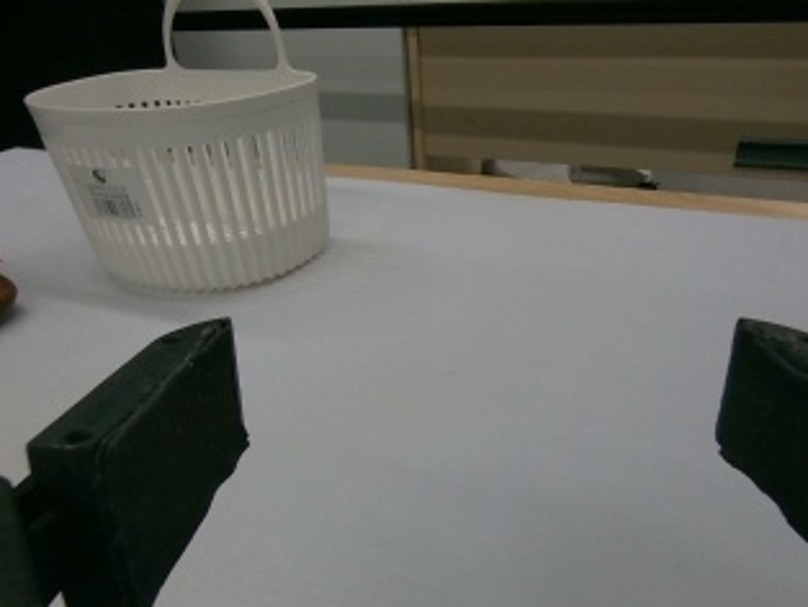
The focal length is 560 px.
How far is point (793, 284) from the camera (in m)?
0.289
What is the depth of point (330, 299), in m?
0.297
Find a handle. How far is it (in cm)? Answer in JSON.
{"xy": [171, 63], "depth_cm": 35.5}
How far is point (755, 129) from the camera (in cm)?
123.4
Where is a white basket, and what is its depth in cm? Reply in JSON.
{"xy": [186, 150], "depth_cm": 26.5}
